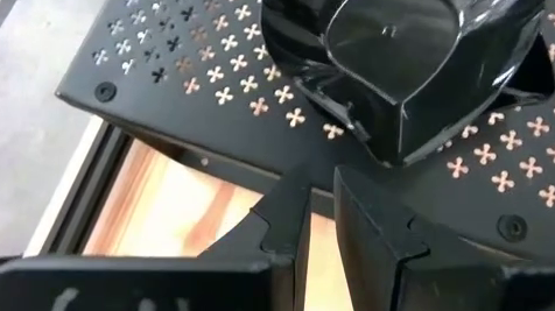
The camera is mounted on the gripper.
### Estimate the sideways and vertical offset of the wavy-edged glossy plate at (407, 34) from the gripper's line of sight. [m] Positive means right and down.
0.030, -0.038

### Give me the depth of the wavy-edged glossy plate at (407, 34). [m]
0.132

